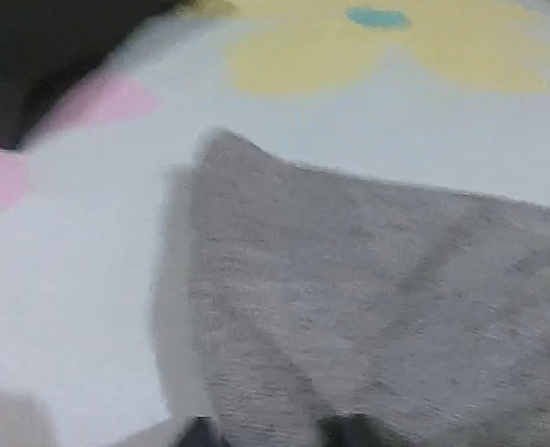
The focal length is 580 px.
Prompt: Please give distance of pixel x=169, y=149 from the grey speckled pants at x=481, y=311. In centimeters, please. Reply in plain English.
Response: Just about 16.8 cm.

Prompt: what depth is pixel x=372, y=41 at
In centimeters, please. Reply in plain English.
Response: The camera is 39.0 cm from pixel x=372, y=41.

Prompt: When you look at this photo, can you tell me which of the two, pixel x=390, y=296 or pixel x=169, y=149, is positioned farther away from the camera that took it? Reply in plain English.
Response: Pixel x=169, y=149 is farther.

